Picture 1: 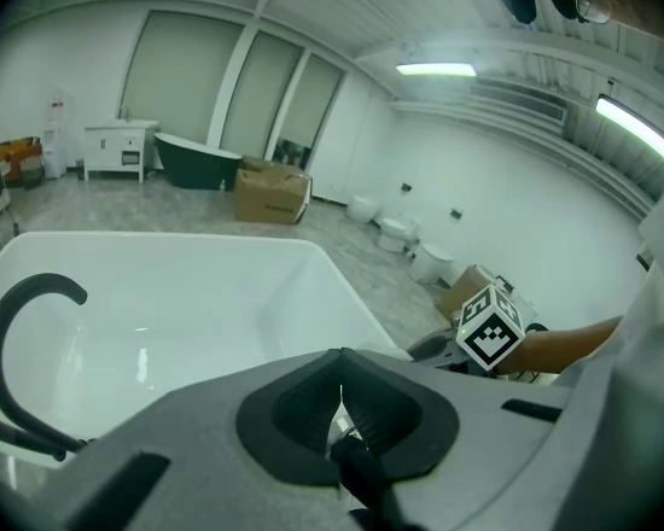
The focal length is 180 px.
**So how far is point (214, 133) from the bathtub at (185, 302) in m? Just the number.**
3.11

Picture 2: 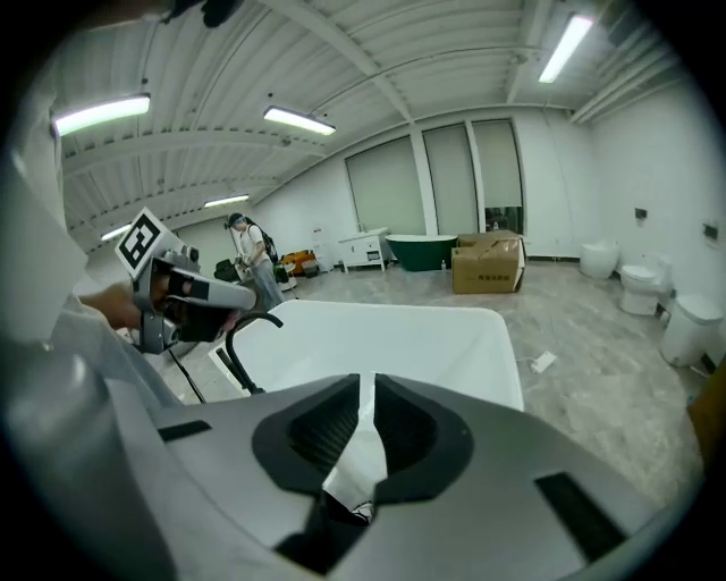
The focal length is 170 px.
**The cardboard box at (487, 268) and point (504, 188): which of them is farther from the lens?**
point (504, 188)

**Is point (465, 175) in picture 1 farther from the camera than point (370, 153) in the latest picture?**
No.

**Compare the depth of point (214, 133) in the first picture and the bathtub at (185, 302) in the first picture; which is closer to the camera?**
bathtub at (185, 302) in the first picture

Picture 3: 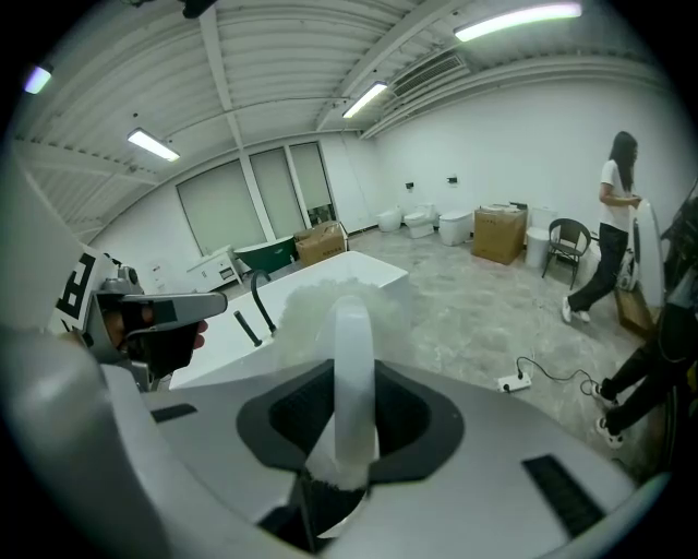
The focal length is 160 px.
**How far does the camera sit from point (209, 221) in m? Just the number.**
3.04

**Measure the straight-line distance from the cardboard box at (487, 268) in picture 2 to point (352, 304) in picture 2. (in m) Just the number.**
1.67

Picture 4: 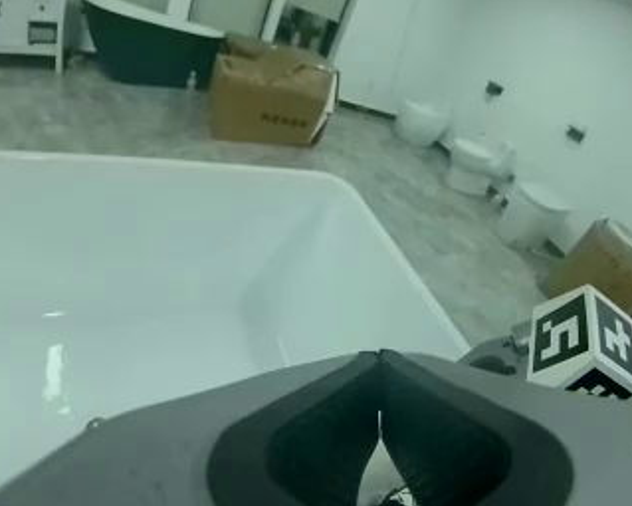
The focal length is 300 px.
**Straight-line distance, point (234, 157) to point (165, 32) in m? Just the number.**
1.42

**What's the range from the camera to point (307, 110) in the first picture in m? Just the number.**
2.82

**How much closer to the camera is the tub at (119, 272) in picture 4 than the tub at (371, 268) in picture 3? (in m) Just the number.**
0.41

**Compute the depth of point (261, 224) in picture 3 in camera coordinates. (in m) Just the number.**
3.58

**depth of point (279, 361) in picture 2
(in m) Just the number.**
1.17

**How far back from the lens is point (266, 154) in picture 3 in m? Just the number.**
3.15

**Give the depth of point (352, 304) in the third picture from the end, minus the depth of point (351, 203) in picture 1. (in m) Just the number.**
-2.58

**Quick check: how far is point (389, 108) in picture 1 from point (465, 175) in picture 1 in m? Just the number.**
2.38

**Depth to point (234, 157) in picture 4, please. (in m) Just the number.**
1.96

